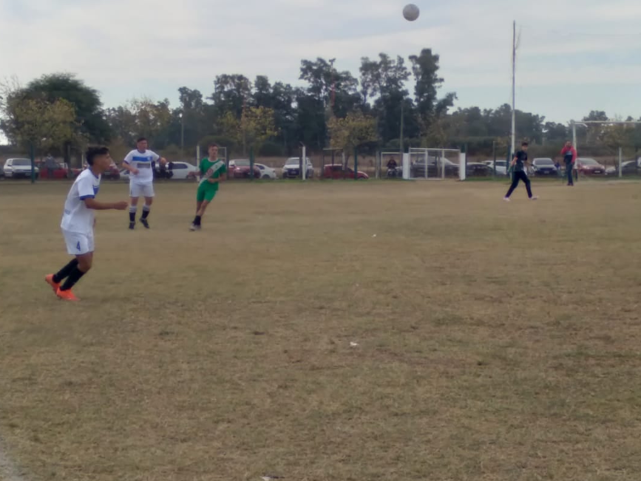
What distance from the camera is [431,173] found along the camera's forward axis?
51.6 metres

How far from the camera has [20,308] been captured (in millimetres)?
8883

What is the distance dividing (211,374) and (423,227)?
11061mm

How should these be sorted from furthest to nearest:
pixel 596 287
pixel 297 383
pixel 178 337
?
pixel 596 287 → pixel 178 337 → pixel 297 383

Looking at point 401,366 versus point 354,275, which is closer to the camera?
point 401,366

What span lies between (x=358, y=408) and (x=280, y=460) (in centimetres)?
95

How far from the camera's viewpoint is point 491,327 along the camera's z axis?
764 centimetres

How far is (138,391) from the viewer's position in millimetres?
5940

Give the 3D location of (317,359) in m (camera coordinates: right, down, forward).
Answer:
(-0.02, 0.88, 6.68)

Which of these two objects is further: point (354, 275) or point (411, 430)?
point (354, 275)

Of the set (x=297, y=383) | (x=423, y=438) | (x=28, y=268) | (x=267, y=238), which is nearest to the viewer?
(x=423, y=438)

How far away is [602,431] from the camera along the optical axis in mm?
4975

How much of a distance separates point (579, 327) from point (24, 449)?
466 centimetres

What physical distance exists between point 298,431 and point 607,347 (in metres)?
2.96

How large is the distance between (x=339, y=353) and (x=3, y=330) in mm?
3032

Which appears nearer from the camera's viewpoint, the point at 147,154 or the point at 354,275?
the point at 354,275

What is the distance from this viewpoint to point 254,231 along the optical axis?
16747 millimetres

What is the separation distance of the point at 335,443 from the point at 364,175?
48650mm

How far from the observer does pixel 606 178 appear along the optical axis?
1719 inches

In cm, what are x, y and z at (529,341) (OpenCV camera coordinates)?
(166, 80, 713)

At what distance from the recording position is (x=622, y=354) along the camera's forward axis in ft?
21.9

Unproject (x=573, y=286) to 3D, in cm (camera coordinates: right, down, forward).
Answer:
(270, 50, 955)

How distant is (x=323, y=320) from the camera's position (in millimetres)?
8083
